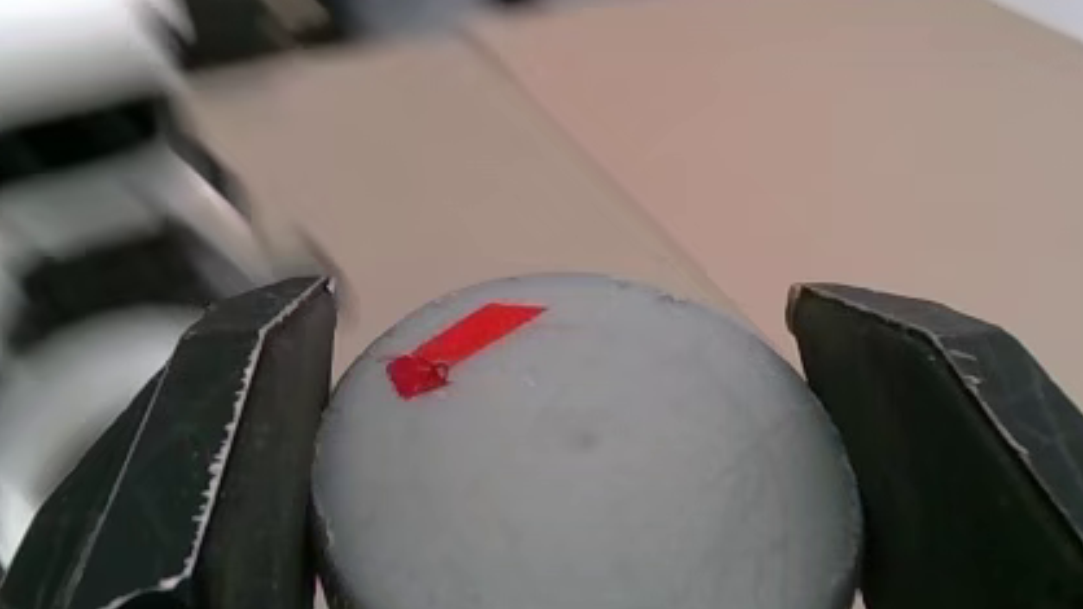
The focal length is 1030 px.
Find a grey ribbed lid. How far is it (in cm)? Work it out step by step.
Position in the image: (589, 540)
Edges: (319, 542), (855, 507)
Apparent size = sqrt((855 - 319)^2 + (542 - 507)^2) = 537 px
Actual size: about 4.2 cm
Depth = focal length * actual size / apparent size = 1030 * 4.2 / 537 = 8.1 cm
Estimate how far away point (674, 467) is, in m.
0.083
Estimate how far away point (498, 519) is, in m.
0.079
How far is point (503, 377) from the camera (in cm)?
9.1
